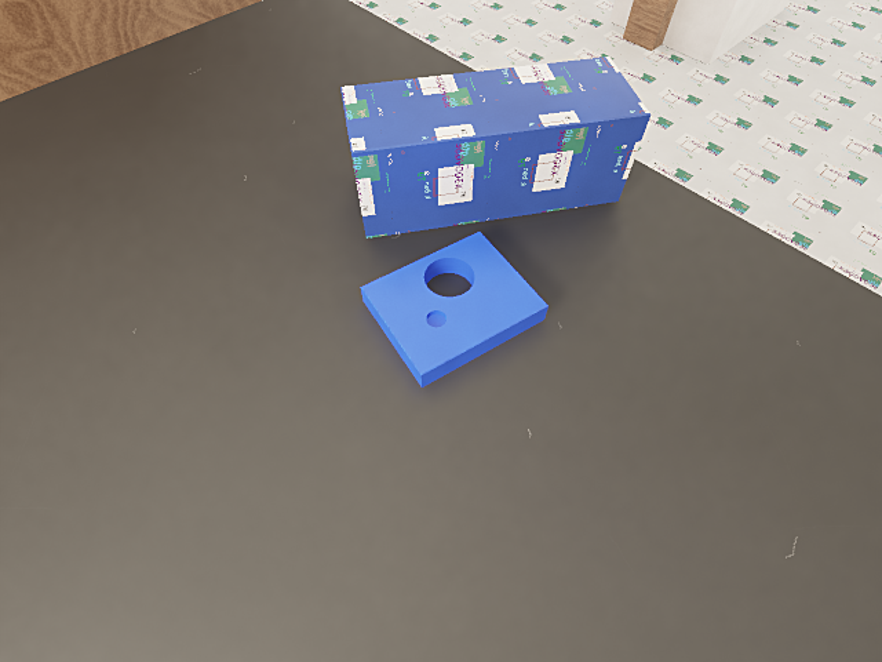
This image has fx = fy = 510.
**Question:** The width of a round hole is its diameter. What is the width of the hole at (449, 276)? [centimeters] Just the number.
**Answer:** 3

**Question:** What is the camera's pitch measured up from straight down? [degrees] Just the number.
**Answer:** 33

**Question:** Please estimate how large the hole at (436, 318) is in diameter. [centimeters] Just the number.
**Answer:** 1

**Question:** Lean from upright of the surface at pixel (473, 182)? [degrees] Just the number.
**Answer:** 0

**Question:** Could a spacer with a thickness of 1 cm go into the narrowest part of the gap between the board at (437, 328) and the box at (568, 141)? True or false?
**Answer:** True

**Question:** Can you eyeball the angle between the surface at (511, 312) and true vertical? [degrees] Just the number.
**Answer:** 90

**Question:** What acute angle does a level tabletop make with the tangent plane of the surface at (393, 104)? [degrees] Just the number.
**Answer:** 0

